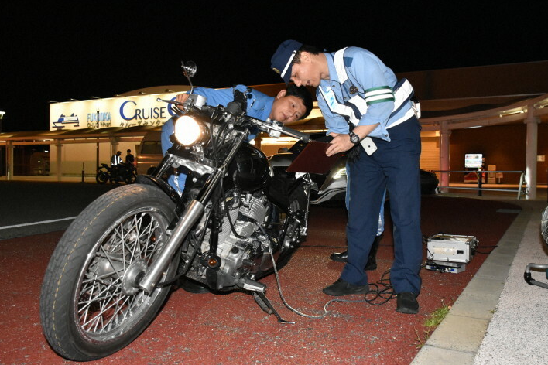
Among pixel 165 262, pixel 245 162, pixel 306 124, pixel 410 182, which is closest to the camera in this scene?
pixel 165 262

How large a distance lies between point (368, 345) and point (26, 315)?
6.81 ft

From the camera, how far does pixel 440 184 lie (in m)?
17.4

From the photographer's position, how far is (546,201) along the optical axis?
38.0 ft

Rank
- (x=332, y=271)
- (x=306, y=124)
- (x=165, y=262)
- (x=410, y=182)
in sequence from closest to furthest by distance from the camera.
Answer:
1. (x=165, y=262)
2. (x=410, y=182)
3. (x=332, y=271)
4. (x=306, y=124)

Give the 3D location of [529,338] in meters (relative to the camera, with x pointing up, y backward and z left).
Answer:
(-0.78, -2.31, -1.29)

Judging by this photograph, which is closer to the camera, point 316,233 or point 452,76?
point 316,233

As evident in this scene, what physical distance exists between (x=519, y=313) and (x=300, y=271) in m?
1.87

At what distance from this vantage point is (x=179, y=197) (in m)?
2.42

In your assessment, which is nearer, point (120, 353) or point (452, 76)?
point (120, 353)

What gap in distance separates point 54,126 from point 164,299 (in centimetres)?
3569

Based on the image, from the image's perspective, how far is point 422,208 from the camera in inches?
386

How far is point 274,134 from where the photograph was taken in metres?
2.46

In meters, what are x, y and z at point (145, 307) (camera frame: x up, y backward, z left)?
(-0.63, -2.38, 0.65)

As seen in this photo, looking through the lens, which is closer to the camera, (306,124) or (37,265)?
(37,265)

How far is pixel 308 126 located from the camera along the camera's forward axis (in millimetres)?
21539

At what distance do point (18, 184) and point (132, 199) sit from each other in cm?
2239

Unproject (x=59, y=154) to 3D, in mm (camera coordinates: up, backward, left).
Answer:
(1851, -30629, 13973)

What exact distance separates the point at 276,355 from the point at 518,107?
15.1 m

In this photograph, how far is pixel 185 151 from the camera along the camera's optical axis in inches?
95.6

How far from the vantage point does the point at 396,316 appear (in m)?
2.91

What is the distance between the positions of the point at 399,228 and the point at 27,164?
3694 centimetres

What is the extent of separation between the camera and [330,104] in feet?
10.4
